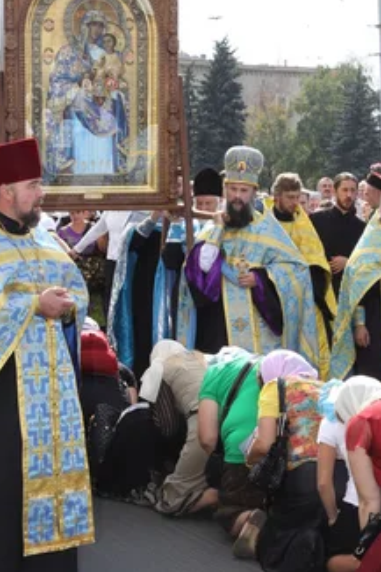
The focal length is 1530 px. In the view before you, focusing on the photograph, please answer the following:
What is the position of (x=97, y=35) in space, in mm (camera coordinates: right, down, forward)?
(-573, -1542, 9386)

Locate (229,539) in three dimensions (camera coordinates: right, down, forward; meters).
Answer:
(0.19, 1.25, 7.61)

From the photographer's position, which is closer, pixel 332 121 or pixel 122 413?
pixel 122 413

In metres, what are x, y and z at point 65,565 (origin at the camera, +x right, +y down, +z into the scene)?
(-0.51, 1.14, 6.28)

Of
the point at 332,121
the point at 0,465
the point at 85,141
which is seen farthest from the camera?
the point at 332,121

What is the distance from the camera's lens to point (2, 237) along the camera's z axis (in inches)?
249

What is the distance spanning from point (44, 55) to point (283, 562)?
3788mm

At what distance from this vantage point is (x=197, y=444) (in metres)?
7.99

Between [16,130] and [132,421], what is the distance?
2.02 metres

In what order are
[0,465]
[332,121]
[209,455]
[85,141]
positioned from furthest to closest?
[332,121] > [85,141] > [209,455] > [0,465]

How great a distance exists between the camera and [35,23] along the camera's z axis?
923 cm

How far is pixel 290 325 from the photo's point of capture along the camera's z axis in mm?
9682

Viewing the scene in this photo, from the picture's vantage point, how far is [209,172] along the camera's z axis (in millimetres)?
10800

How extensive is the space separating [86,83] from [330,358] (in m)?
2.53

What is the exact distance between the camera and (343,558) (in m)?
6.70

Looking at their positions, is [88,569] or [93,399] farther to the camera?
[93,399]

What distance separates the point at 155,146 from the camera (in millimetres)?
9529

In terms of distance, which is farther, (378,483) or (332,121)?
(332,121)

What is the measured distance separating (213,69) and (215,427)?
5184 centimetres

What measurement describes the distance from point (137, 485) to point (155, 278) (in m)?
2.21

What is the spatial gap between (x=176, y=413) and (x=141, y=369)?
93.3 inches

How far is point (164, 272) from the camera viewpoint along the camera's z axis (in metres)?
10.1

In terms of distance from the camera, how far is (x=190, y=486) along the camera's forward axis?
26.5 ft
